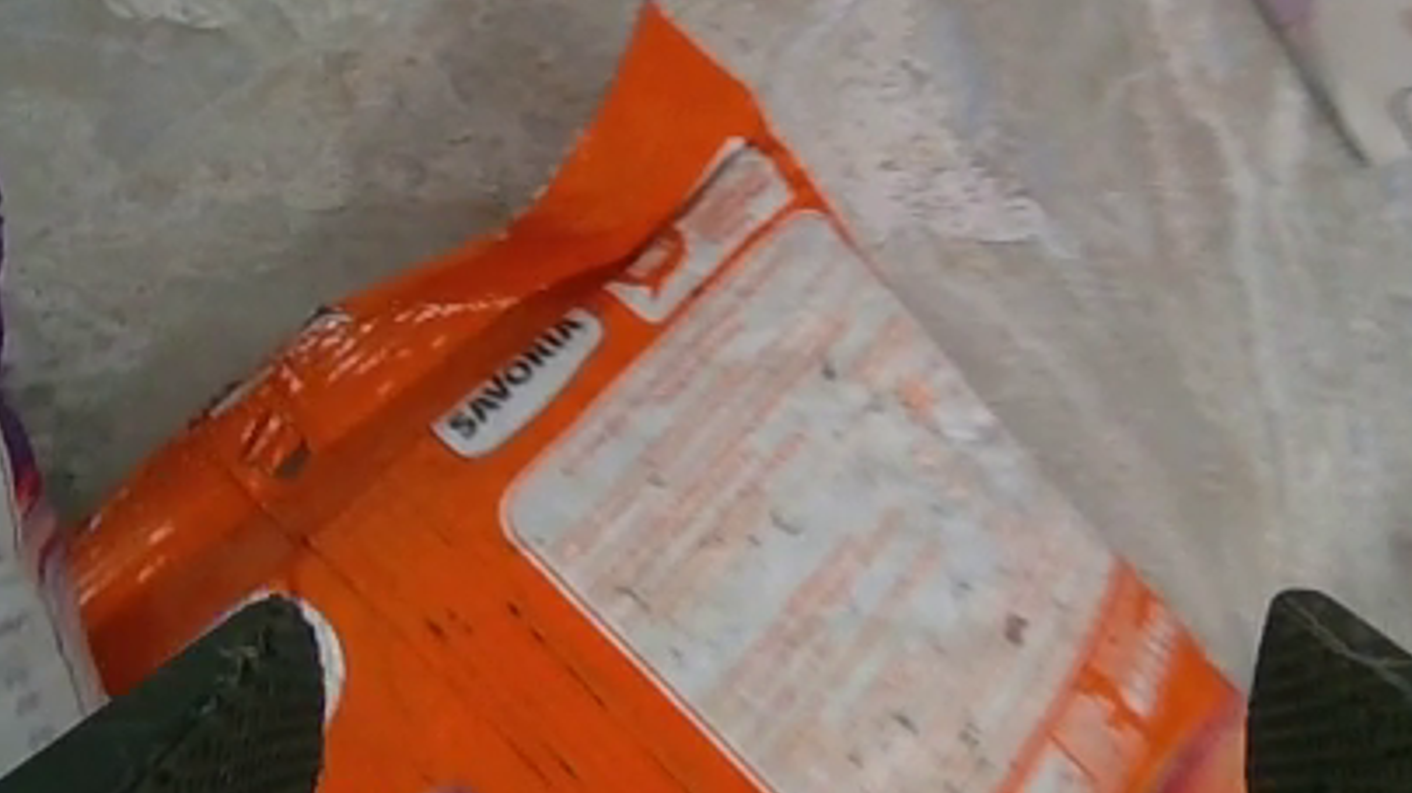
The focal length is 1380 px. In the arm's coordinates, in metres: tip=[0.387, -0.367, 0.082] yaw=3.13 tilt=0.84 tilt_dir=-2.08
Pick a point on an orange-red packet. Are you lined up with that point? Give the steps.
Orange-red packet: pixel (753, 707)
Going straight down, the gripper lands at: (540, 623)
Error right in the picture ≈ 0.022 m
Error up in the picture ≈ -0.009 m
Picture right, in the arm's axes = (cos(yaw), sin(yaw)) = (cos(3.13), sin(3.13)) = (-1.000, 0.012)
Picture up, in the arm's axes = (-sin(yaw), cos(yaw)) = (-0.012, -1.000)
Move = error right × picture right + error up × picture up = 0.022 × (-1.000, 0.012) + (-0.009) × (-0.012, -1.000) = (-0.022, 0.009) m
Target = tip + move = (0.387, -0.367) + (-0.022, 0.009) = (0.365, -0.358) m
Length of the move = √((-0.022)² + 0.009²) = 0.024 m
Lined up (within 0.02 m)? 0.024 ≥ 0.02, so no
